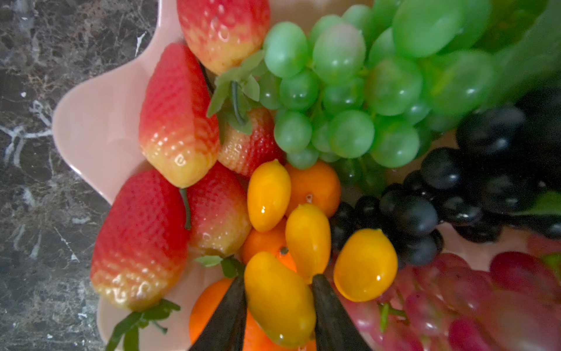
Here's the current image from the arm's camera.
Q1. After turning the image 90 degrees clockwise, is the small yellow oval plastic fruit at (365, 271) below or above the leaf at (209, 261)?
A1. Below.

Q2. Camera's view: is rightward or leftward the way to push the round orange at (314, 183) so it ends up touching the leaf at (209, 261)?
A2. Leftward.

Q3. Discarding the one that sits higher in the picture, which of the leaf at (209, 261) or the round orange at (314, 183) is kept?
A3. The leaf.

